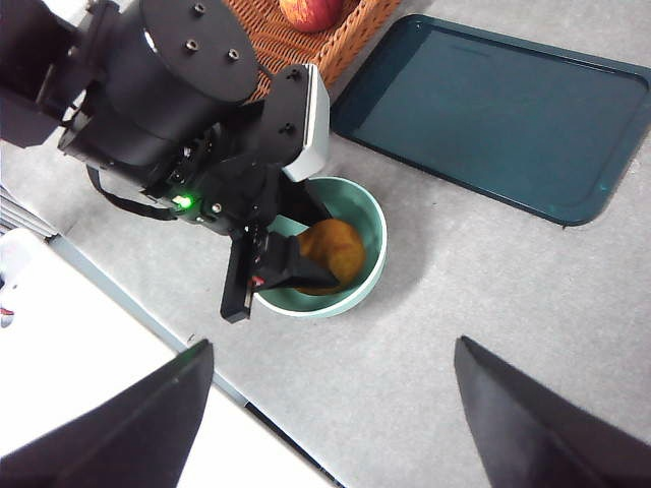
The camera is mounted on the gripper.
Input: Is the bowl at pixel [368, 218] beyond a 130 millimeters straight-line reach from the fingertips of the gripper?
Output: Yep.
Input: Compared with the bowl at pixel [368, 218], is the plate at pixel [488, 113] on the right or the left in the picture?
Output: Right.
Input: The plate at pixel [488, 113] won't move. To reach it, does the bowl at pixel [368, 218] go up or down in the image?
Output: Up.
Input: If the camera-carrying gripper advances 800 millimeters, do the fingertips stop short of the point even with the plate at pixel [488, 113]?
Output: Nope.
